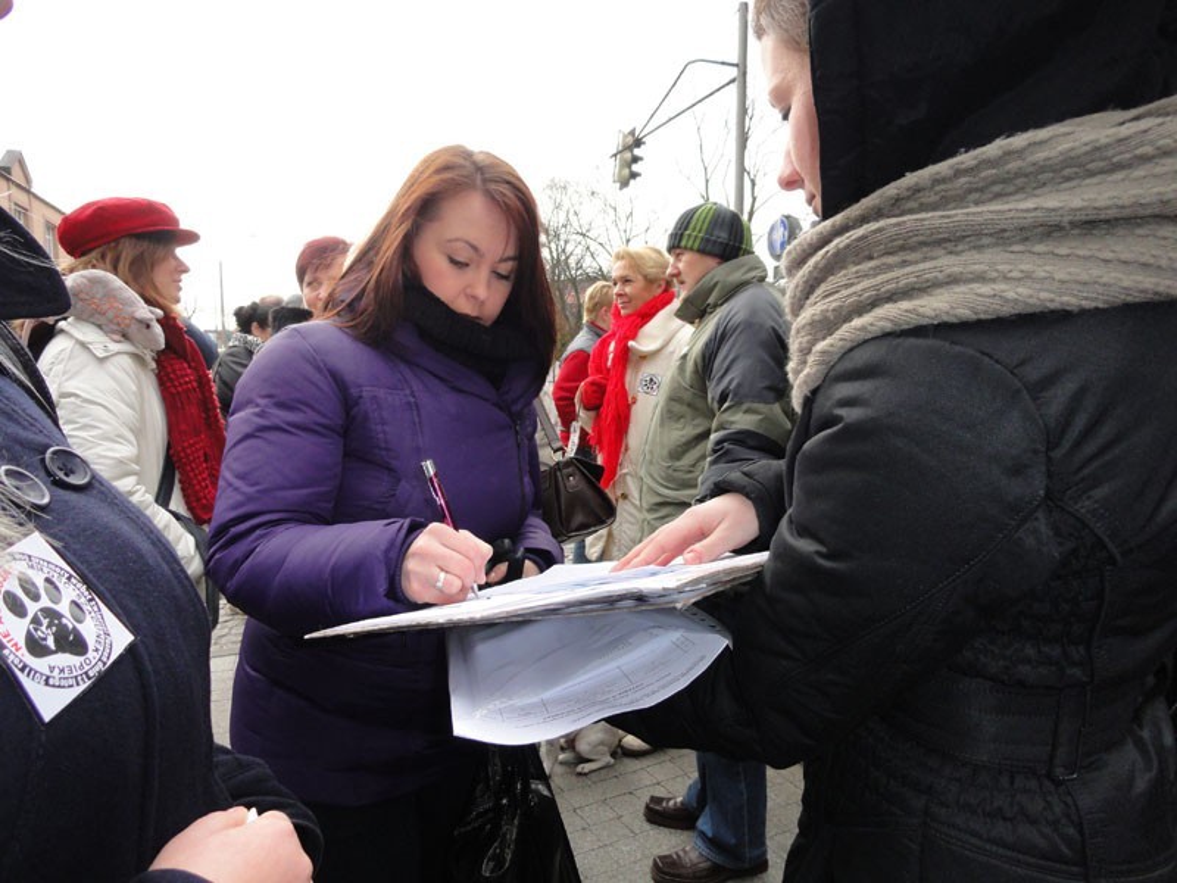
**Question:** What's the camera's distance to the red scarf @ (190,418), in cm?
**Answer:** About 162.2 cm from the camera.

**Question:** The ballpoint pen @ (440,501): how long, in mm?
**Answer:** My estimate is 151 mm.

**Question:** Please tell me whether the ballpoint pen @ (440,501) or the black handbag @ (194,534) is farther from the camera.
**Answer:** I'd go with the black handbag.

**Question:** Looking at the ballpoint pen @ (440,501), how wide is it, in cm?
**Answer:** Maybe 1.1 cm.

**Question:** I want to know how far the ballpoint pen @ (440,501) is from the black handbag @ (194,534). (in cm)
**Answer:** roughly 68.9 cm

